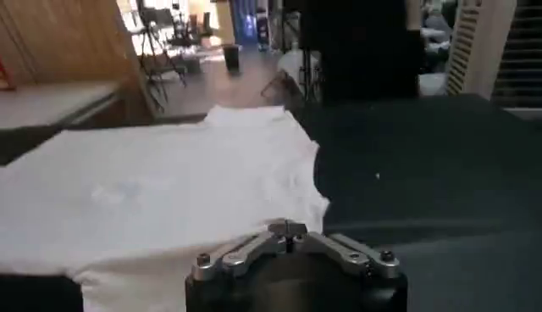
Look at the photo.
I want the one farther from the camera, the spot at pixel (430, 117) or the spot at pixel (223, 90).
spot at pixel (223, 90)
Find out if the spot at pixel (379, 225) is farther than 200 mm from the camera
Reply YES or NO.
YES
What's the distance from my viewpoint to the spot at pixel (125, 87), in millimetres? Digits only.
1264
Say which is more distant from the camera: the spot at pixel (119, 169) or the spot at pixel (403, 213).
spot at pixel (119, 169)
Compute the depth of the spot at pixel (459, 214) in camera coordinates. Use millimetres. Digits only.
317
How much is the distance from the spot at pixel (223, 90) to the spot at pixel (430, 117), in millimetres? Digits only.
3757
